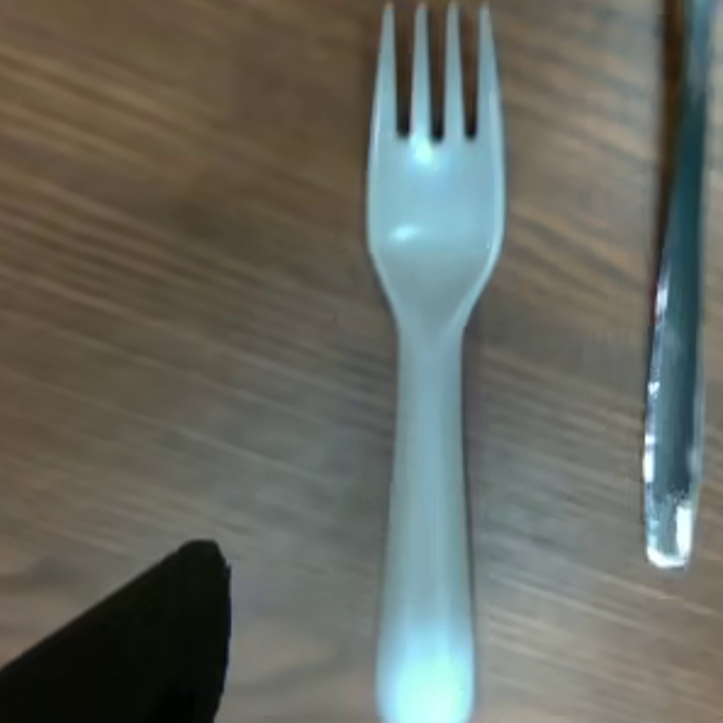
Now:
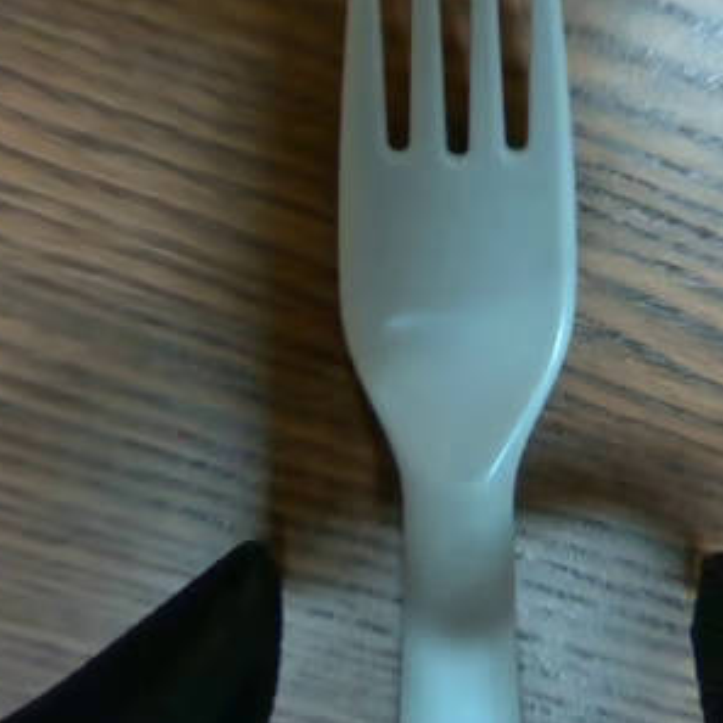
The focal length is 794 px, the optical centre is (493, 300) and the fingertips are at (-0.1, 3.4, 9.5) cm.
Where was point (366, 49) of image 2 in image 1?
[387, 82]
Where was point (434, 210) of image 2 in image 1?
[421, 170]
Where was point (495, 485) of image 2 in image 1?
[450, 337]
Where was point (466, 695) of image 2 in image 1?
[433, 461]
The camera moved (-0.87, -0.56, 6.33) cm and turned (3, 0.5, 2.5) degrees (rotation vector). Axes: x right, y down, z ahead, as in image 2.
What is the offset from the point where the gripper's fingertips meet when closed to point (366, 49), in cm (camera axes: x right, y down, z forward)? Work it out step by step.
Same point in image 1: (387, 82)
Lens distortion: small
Without the rotation = (387, 82) rotated by (-3, -0.5, -2.5) degrees = (373, 131)
Disparity in y = 131 - 49 = 82 px
Pixels from centre = 131 - 300 = -169 px
Depth = (focal length * move down - pixels from centre * move ahead) / disparity = (794 * (-0.56) - (-169) * 6.33) / 82 = (-444.64 - (-1069.77)) / 82 = 625.13 / 82 = 7.6 cm
Right of the camera = (x - centre x) * depth / focal length = (366 - 493) * 7.6 / 794 = -1.2 cm
Down from the camera = (y - centre y) * depth / focal length = (49 - 300) * 7.6 / 794 = -2.4 cm
Offset = (right, down, depth) - fingertips = (-1.2, -2.4, 7.6) - (-0.1, 3.4, 9.5) = (-1.1, -5.8, -1.9) cm
Is that point where the fingertips would close? no
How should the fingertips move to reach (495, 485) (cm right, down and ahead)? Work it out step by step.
Same point in image 1: (450, 337)
Lens distortion: small
Without the rotation = (450, 337) rotated by (-3, -0.5, -2.5) degrees = (445, 381)
Disparity in y = 381 - 485 = -104 px
Pixels from centre = 381 - 300 = 81 px
Depth = (focal length * move down - pixels from centre * move ahead) / disparity = (794 * (-0.56) - 81 * 6.33) / (-104) = (-444.64 - 512.73) / (-104) = -957.37 / (-104) = 9.2 cm
Right of the camera = (x - centre x) * depth / focal length = (495 - 493) * 9.2 / 794 = 0.0 cm
Down from the camera = (y - centre y) * depth / focal length = (485 - 300) * 9.2 / 794 = 2.1 cm
Offset = (right, down, depth) - fingertips = (0.0, 2.1, 9.2) - (-0.1, 3.4, 9.5) = (0.1, -1.3, -0.3) cm
Is that point where the fingertips would close? maybe
